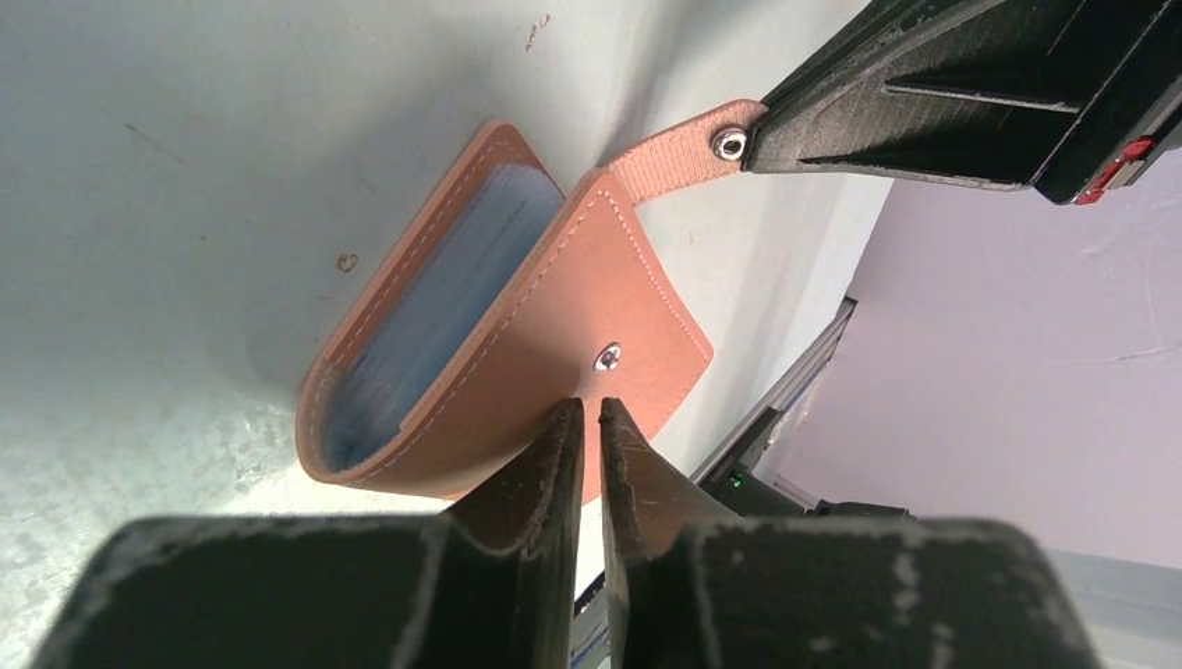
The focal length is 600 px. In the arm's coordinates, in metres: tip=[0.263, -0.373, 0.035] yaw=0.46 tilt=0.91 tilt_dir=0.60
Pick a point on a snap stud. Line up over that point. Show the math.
Snap stud: pixel (607, 358)
Where the gripper would land: (506, 358)
Offset right in the image ~ 0.007 m
Offset up in the image ~ 0.012 m
Image right, in the arm's axes = (cos(yaw), sin(yaw)) = (cos(0.46), sin(0.46)) = (0.896, 0.444)
Image up, in the arm's axes = (-sin(yaw), cos(yaw)) = (-0.444, 0.896)
Move = offset right * image right + offset up * image up = 0.007 * (0.896, 0.444) + 0.012 * (-0.444, 0.896) = (0.001, 0.014) m
Target = tip + move = (0.263, -0.373) + (0.001, 0.014) = (0.264, -0.359) m
Distance to move = sqrt(0.001**2 + 0.014**2) = 0.014 m
Already lined up (within 0.02 m)? 0.014 < 0.02, so yes
